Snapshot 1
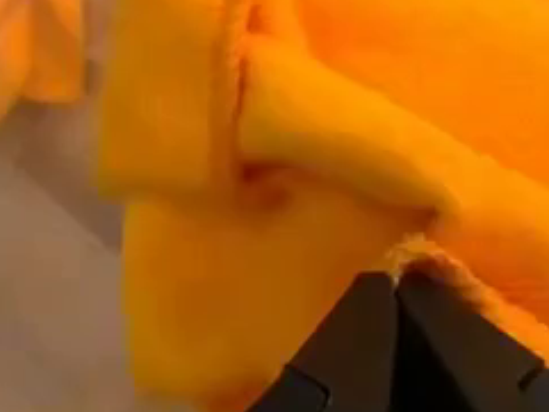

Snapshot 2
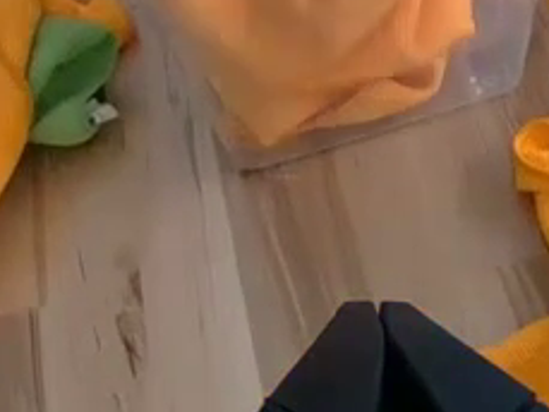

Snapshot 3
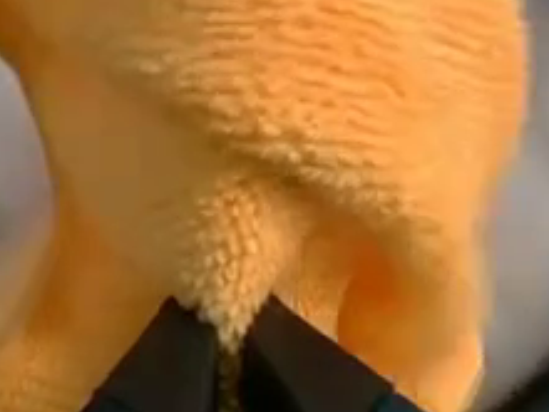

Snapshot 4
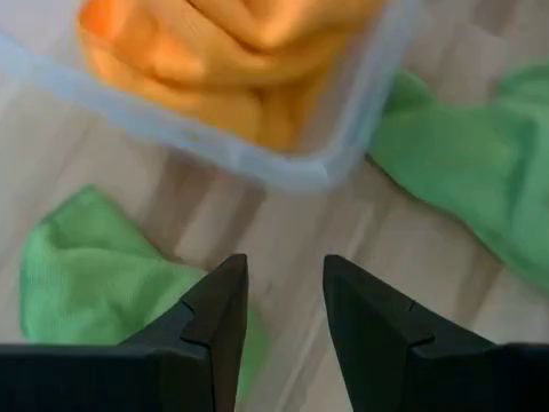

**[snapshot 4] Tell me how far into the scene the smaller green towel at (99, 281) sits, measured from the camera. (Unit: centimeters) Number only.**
24.8

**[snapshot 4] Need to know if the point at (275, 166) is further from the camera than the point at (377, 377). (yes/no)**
yes

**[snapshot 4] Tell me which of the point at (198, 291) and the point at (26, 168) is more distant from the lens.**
point at (26, 168)

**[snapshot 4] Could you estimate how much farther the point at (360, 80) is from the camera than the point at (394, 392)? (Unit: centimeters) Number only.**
11.0

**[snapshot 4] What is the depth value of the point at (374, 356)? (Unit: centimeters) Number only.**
7.2

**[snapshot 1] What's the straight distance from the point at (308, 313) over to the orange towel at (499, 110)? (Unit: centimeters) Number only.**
5.4

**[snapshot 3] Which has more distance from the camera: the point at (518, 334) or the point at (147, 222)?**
point at (518, 334)

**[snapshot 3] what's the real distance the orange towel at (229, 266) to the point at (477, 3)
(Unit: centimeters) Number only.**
5.0

